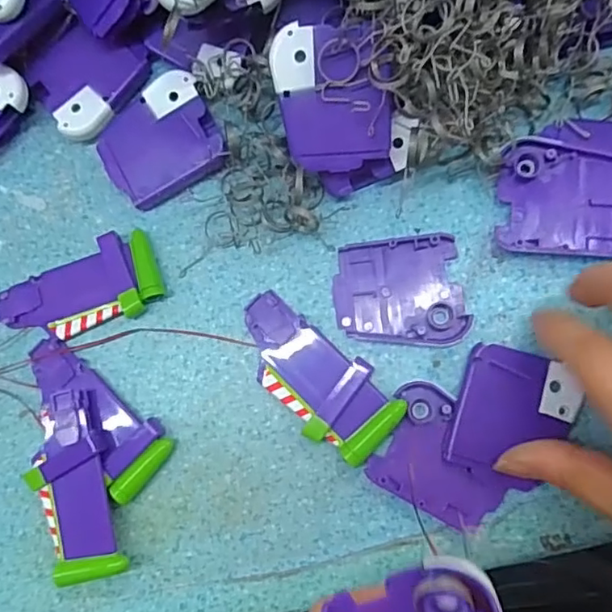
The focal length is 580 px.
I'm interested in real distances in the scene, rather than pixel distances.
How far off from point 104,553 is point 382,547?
5.19 inches

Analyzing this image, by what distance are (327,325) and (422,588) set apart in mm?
141

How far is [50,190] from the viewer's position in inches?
12.17

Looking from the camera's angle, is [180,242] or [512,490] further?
[180,242]

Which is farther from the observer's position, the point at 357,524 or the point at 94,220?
the point at 94,220

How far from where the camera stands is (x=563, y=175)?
0.281 meters

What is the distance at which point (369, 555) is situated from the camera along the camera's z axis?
0.883ft

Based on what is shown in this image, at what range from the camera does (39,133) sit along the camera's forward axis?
31.3 centimetres

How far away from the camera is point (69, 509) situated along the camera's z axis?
0.273 metres

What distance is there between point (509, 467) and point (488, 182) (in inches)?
5.26

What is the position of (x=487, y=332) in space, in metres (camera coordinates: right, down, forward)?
(0.086, 0.013, 0.280)

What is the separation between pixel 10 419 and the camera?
293 millimetres

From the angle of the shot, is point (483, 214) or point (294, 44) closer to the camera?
point (294, 44)

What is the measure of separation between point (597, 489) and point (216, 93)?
0.805ft

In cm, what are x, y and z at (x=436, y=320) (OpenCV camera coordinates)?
(6.1, 0.8, 27.8)

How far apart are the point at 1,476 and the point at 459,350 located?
242 mm

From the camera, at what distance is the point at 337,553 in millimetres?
271

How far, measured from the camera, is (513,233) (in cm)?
27.8

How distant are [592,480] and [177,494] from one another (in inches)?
7.28

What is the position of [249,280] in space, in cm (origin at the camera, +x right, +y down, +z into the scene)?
(-3.0, -1.2, 29.4)

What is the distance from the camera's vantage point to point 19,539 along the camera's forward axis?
0.284 metres
